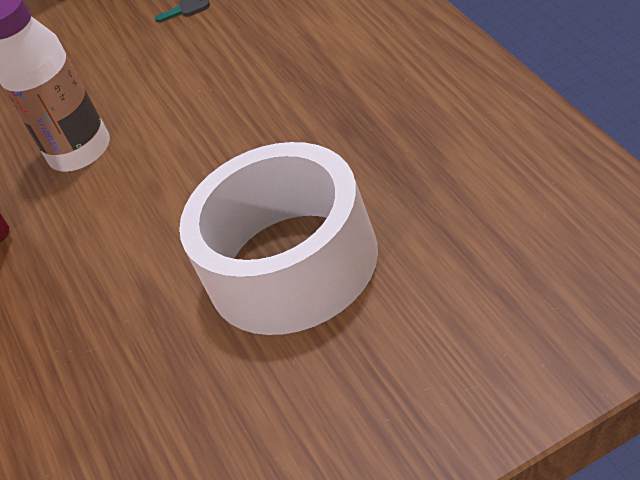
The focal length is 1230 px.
[INFO] 3D dist the surface at (514, 462) to the surface at (38, 9) (centimeters): 57
[INFO] depth to the surface at (322, 118) (centimeters): 77
[INFO] line length the surface at (38, 73) to the surface at (306, 217) (centimeters): 19
[INFO] true distance the surface at (51, 22) to the surface at (322, 118) (centimeters): 28
